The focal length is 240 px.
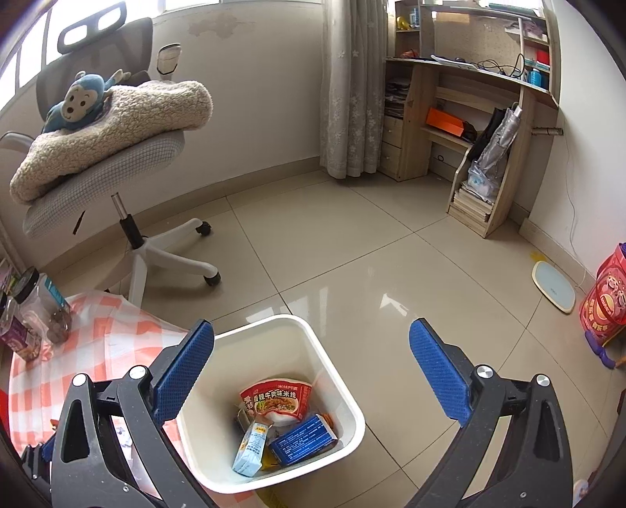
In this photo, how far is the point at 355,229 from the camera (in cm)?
95.8

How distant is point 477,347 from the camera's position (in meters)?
0.535

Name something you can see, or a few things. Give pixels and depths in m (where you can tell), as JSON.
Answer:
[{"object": "blue box", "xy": [303, 436], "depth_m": 0.346}, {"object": "blue milk carton", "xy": [250, 446], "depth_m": 0.275}, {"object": "scale", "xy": [553, 287]}, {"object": "red noodle cup", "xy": [277, 399], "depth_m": 0.399}]

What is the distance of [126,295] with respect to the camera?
72.0 cm

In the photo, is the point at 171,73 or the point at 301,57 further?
the point at 301,57

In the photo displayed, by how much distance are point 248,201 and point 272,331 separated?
0.943 m

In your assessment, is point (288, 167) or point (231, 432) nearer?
point (231, 432)

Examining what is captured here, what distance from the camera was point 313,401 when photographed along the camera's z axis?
0.441 meters

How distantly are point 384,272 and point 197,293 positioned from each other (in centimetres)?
62.5

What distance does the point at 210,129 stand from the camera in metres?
0.996

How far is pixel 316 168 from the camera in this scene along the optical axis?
1.399 meters

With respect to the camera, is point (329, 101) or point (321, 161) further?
point (321, 161)

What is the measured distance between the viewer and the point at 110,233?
0.965 meters

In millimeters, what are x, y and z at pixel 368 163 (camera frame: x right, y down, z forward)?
(301, -498, 1223)

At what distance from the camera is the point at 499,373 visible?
1.505 ft

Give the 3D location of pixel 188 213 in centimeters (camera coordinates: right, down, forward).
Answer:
(-64.4, -21.7, 112.3)

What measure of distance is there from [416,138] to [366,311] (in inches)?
41.03

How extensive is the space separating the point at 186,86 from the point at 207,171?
0.786 m
